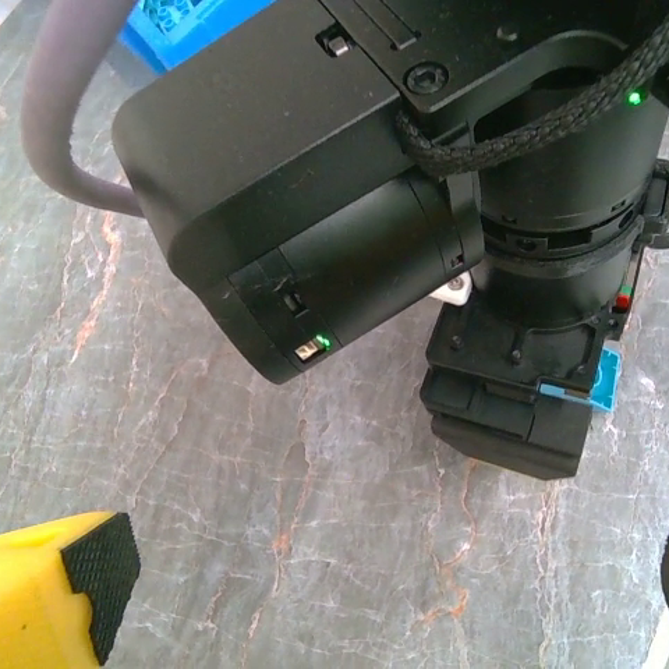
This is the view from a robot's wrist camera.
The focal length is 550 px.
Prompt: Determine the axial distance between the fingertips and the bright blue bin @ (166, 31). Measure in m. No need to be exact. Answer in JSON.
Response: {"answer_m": 0.37}

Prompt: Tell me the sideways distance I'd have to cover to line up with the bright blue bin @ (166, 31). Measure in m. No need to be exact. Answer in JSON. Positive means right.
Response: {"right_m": -0.17}

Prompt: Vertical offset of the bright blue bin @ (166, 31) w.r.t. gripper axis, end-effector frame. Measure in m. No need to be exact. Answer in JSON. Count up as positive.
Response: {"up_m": 0.10}

